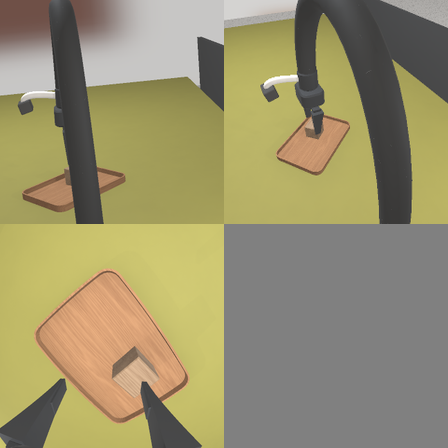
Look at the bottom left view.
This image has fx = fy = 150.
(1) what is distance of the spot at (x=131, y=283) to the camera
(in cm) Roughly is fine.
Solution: 17 centimetres
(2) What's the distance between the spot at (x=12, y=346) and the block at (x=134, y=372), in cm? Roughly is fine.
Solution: 19 centimetres
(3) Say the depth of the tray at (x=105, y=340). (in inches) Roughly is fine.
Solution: 7 inches
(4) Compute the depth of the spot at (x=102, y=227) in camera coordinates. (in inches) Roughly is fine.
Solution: 6 inches
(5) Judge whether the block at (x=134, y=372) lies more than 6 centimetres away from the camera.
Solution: yes
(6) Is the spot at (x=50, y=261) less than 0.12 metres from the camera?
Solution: no
